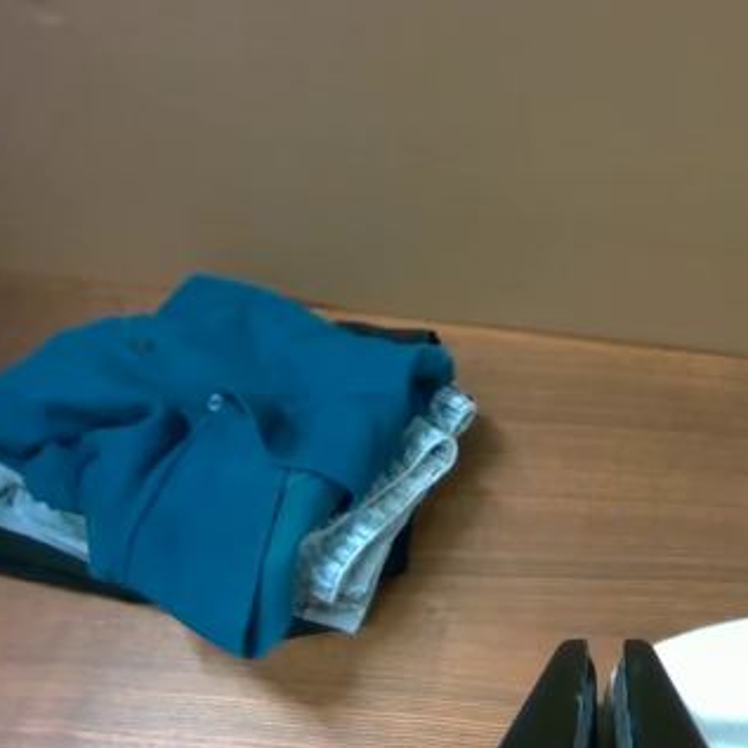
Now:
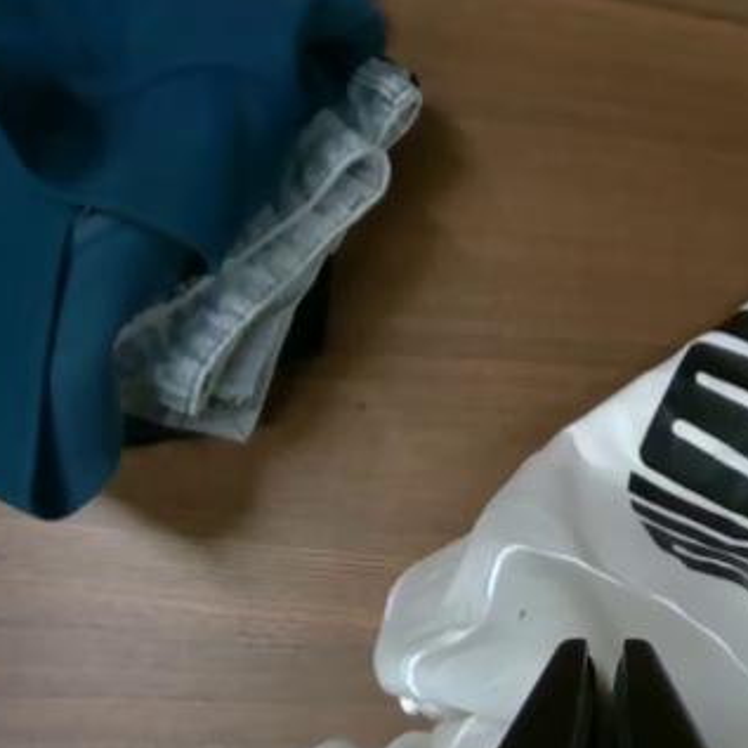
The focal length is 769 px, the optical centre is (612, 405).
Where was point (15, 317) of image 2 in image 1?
[248, 530]
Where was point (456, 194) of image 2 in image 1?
[497, 469]
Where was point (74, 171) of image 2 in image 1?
[288, 450]
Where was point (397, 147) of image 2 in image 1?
[461, 437]
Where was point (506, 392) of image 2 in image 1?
[532, 599]
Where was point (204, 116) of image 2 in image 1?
[358, 419]
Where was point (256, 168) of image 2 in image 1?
[383, 447]
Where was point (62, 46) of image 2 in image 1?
[276, 387]
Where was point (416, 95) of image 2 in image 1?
[472, 406]
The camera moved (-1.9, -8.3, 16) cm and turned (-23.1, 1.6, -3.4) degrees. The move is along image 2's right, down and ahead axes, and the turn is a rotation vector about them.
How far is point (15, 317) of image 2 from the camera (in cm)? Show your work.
Match in image 1: (248, 530)
Lens distortion: too large to triangulate
Estimated depth: about 23.8 cm
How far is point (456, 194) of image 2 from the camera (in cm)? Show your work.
Match in image 1: (497, 469)
Lens distortion: small
Without the rotation = (497, 469) rotated by (23.1, -1.6, 3.4) degrees = (474, 141)
Disparity in y = 141 - 194 = -53 px
Pixels from centre = 141 - 405 = -264 px
Depth = (focal length * move down - pixels from centre * move ahead) / disparity = (769 * (-8.3) - (-264) * 16) / (-53) = (-6382.7 - (-4224)) / (-53) = -2158.7 / (-53) = 40.7 cm
